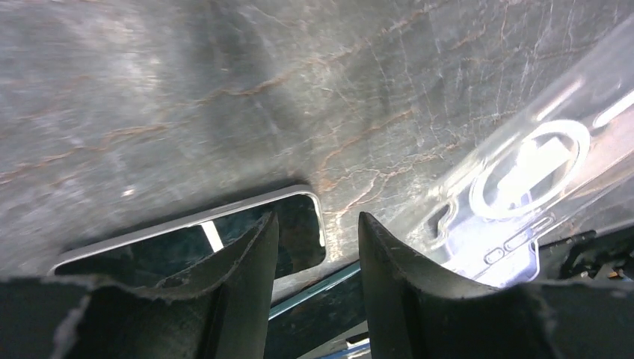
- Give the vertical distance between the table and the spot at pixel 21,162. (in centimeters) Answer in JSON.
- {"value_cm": 0.0}
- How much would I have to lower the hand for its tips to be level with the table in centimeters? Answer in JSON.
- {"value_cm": 4.6}
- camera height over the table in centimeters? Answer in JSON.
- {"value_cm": 15.6}
